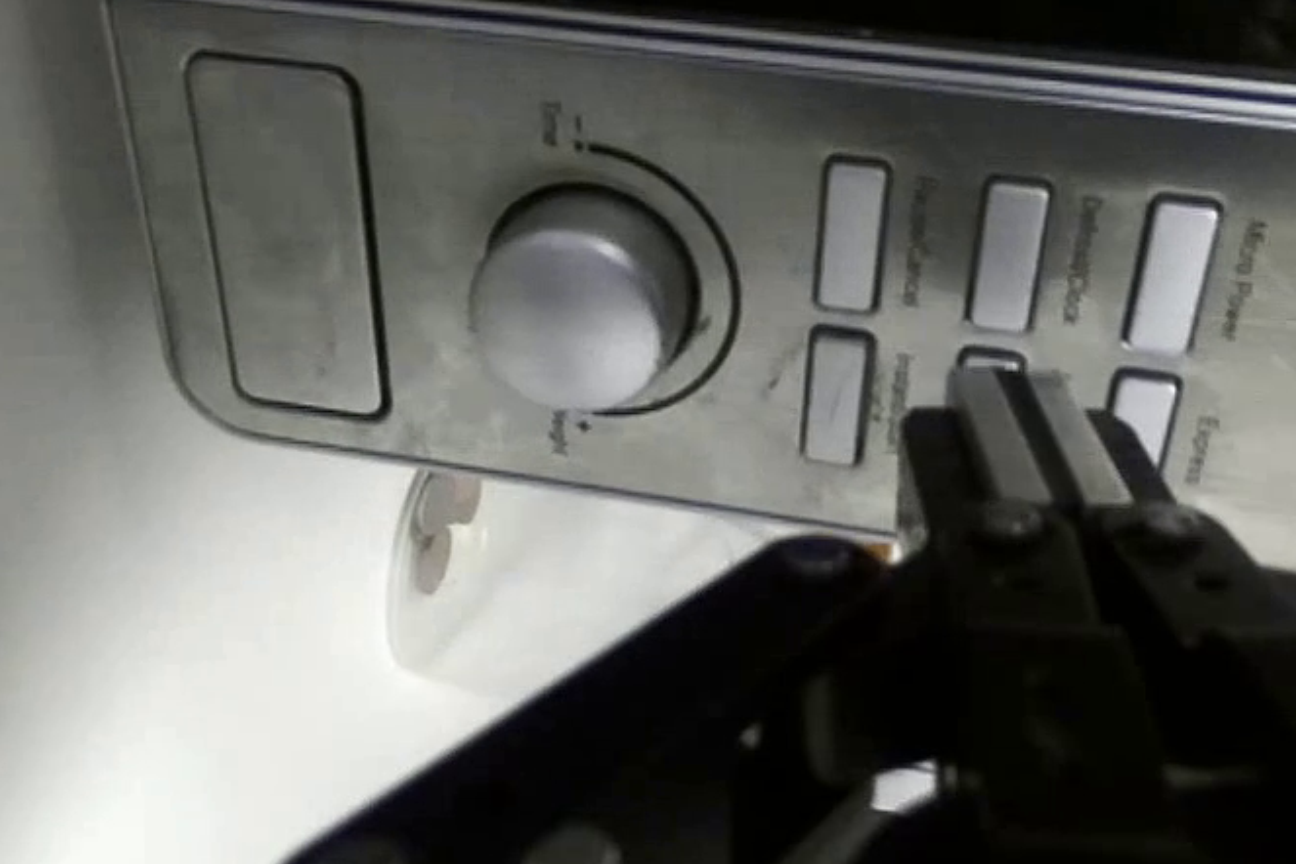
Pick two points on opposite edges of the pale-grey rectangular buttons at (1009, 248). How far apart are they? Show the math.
Physical size ~ 2.2 cm
Edge pixels: (998, 331), (1019, 180)
Apparent size = sqrt((1019 - 998)**2 + (331 - 180)**2) = 152 px
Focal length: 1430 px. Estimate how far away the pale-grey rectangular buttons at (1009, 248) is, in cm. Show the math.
Distance from the camera = focal length * physical size / apparent size = 1430 * 2.2 / 152 = 20.7 cm
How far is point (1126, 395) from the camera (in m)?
0.20
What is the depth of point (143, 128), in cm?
22.6
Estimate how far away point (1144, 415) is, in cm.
20.3
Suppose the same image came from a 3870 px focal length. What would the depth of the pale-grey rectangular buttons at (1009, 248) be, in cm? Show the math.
Distance from the camera = focal length * physical size / apparent size = 3870 * 2.2 / 152 = 56.0 cm
